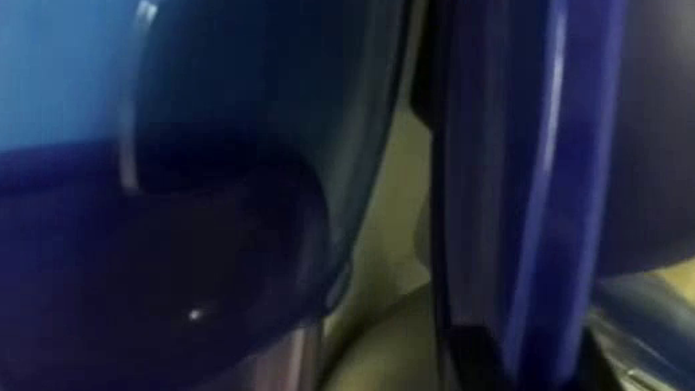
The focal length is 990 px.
point (217, 274) depth value: 304 mm
far object point (100, 8) vs point (344, 375): point (344, 375)
closest between point (196, 297) and point (73, 169): point (73, 169)
